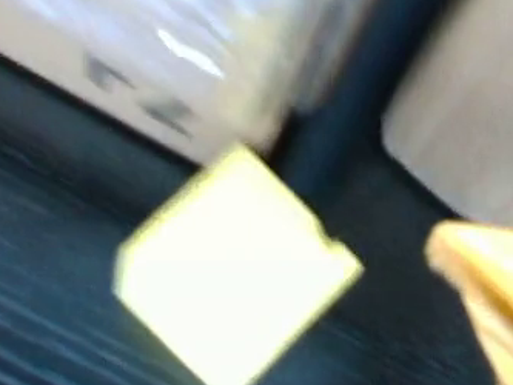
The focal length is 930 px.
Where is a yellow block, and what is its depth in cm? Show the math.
Pixel: (230, 271)
Edge pixels: (162, 340), (300, 202)
Size in the image = sqrt((300 - 162)**2 + (340 - 202)**2) = 195 px
True size ~ 4.9 cm
Distance = focal length * true size / size in the image = 930 * 4.9 / 195 = 23.4 cm
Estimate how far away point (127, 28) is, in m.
0.195
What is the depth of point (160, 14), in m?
0.183
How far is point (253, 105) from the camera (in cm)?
20.7
